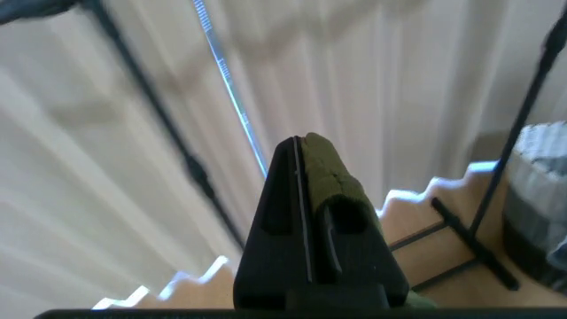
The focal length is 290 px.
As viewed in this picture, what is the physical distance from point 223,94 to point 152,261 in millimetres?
753

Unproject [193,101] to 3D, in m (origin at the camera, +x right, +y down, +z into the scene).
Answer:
(-0.215, -0.149, 0.721)

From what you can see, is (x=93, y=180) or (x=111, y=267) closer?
(x=93, y=180)

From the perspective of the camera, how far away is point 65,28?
524 mm

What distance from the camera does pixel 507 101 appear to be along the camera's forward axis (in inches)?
39.08

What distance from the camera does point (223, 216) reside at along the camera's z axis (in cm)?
58.5

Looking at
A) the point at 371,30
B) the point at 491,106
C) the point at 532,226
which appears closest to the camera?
the point at 371,30

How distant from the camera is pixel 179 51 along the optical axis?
0.624 m

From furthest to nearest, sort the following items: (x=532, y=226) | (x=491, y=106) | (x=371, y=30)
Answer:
1. (x=491, y=106)
2. (x=532, y=226)
3. (x=371, y=30)

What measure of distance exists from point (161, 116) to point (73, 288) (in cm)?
102.1

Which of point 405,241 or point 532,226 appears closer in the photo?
point 532,226

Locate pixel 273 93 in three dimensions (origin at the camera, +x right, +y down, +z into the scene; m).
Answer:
(-0.016, -0.172, 0.737)

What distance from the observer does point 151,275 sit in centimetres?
113.3

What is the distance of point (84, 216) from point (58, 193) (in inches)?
4.36

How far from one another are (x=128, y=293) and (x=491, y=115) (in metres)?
1.558

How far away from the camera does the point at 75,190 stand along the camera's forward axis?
0.774 metres

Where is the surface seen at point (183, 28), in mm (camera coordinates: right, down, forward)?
(-193, -267, 579)

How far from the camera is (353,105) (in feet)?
2.746

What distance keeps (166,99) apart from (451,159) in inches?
41.93

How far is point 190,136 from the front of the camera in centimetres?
76.6

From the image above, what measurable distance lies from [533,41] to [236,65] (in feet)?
2.923

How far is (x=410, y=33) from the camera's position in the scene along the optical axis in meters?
0.732
